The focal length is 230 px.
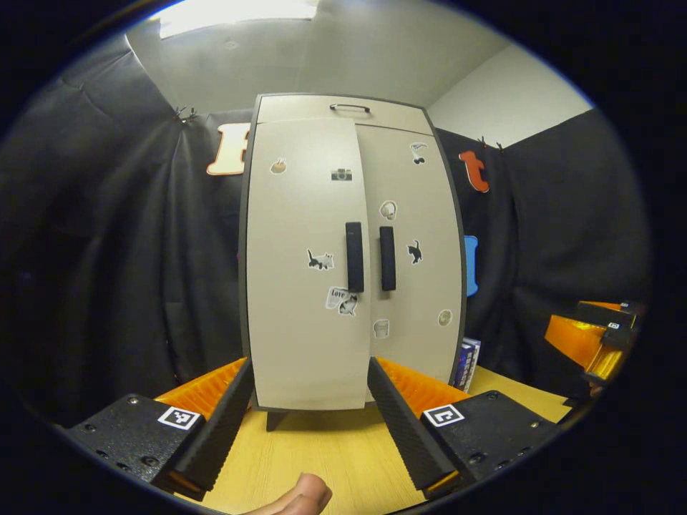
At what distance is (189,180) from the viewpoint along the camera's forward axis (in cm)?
70.5

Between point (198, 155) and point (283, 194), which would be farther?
point (198, 155)

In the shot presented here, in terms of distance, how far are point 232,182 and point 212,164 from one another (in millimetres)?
137

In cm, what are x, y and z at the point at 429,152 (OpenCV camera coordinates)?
(23.2, -30.1, 50.2)

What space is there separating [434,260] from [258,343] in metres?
0.406

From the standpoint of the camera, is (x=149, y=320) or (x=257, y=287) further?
(x=149, y=320)

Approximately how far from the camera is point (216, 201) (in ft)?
2.433

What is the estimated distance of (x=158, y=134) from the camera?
1.790ft

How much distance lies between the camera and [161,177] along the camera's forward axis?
0.607 m

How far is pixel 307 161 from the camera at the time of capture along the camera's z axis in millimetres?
427

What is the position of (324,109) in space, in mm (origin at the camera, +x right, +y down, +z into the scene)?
(-34, -474, 519)

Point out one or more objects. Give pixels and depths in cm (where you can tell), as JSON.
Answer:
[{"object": "shoe cabinet", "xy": [353, 250], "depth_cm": 39.7}, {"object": "wooden table", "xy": [316, 444]}]

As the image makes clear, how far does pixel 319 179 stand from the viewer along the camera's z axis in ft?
1.389

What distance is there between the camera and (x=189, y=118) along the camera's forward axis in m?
0.728

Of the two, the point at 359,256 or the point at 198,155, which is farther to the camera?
the point at 198,155

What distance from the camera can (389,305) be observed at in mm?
451

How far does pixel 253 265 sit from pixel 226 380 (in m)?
0.321

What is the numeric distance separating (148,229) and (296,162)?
0.579 meters
